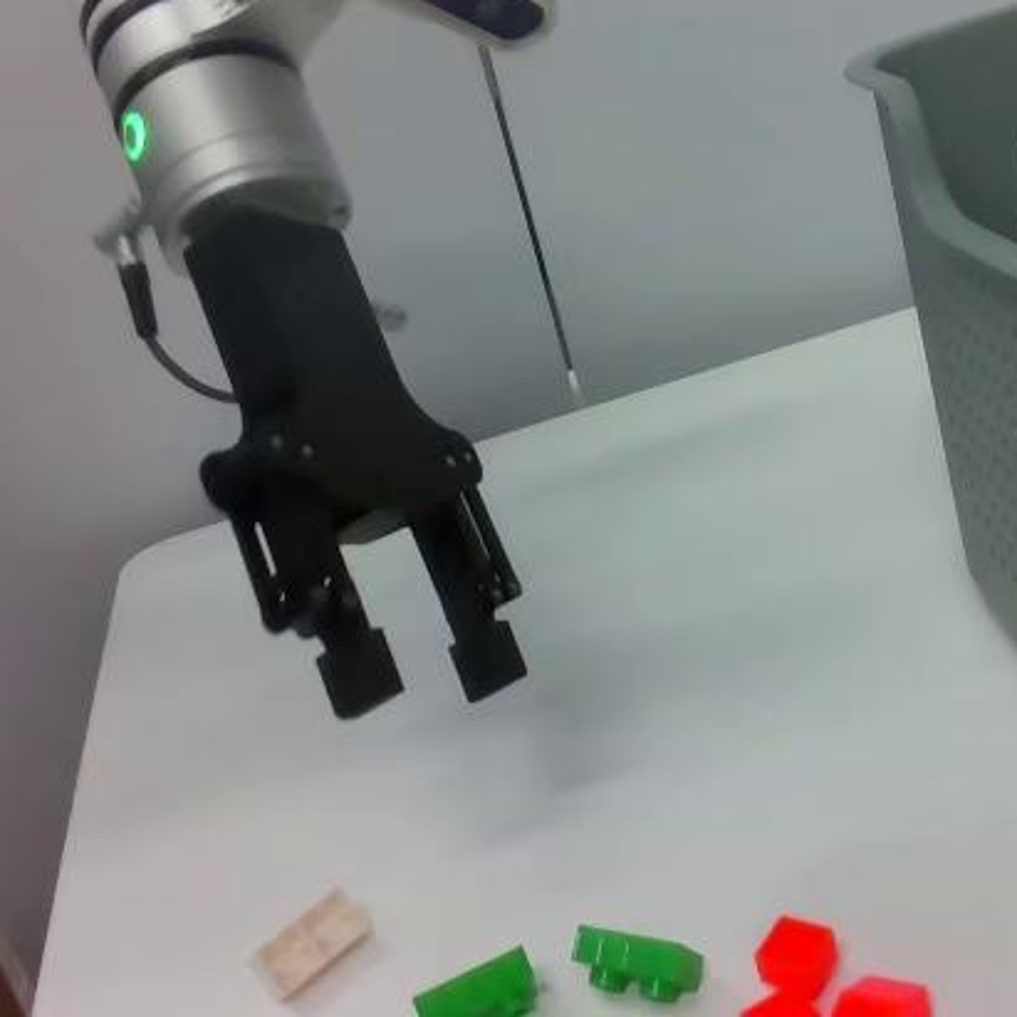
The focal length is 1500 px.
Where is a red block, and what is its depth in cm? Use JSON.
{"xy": [795, 961], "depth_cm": 38.2}
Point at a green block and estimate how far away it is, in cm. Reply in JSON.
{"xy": [619, 961], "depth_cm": 39.4}
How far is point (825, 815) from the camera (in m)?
0.447
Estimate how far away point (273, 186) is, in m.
0.451
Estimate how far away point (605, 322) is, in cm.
83.5
